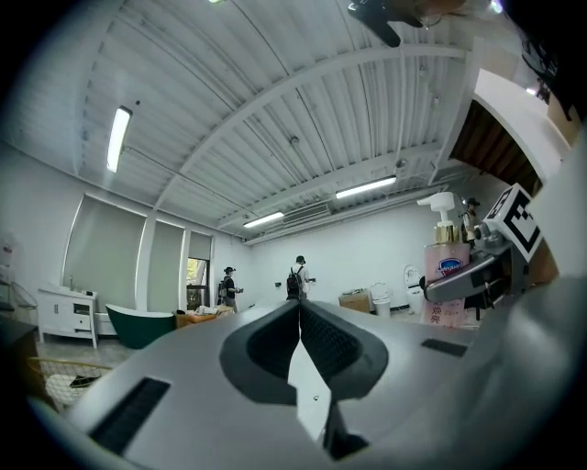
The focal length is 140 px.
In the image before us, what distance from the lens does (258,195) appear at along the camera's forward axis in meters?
2.79

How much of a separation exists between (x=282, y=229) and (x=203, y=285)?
2.65m

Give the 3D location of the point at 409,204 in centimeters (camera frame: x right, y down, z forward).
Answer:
(293.5, -76.3, 293.0)

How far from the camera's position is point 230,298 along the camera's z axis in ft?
10.08

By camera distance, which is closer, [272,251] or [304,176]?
[304,176]

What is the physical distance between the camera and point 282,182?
2.49m

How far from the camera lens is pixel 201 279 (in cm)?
319.5

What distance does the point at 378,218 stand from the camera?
323.4 centimetres

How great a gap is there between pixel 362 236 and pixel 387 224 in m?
0.70

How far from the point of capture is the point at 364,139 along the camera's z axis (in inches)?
68.37

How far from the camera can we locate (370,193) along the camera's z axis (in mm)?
3085

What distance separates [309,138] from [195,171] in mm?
1854

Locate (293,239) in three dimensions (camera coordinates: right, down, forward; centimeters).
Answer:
(-3.8, 15.7, 411.2)

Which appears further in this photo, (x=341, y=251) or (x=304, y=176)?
(x=341, y=251)

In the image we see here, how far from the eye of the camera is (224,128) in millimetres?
1218

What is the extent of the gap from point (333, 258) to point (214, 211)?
322.7 centimetres

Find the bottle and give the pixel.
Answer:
(445, 255)

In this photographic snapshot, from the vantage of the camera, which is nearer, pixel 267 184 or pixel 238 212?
pixel 267 184
